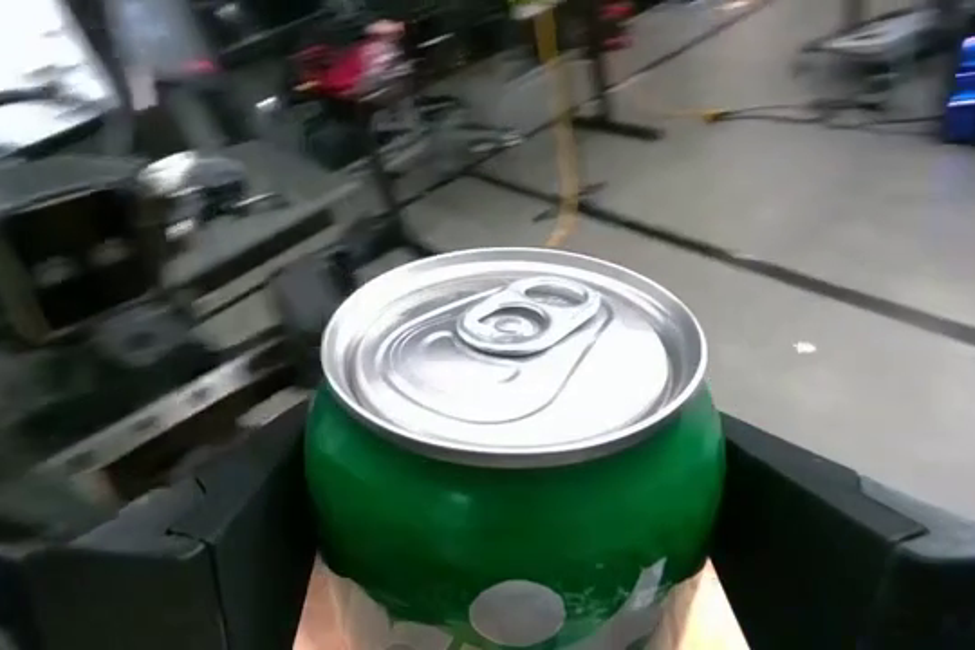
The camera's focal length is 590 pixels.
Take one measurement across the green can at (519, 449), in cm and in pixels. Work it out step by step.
Physical span ≈ 5.8 cm
Edges: (306, 449), (723, 449)
Span in pixels = 723 − 306 = 417 px
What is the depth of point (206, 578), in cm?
6.1
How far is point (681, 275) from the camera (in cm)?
211.7
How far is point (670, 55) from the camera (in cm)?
390.2
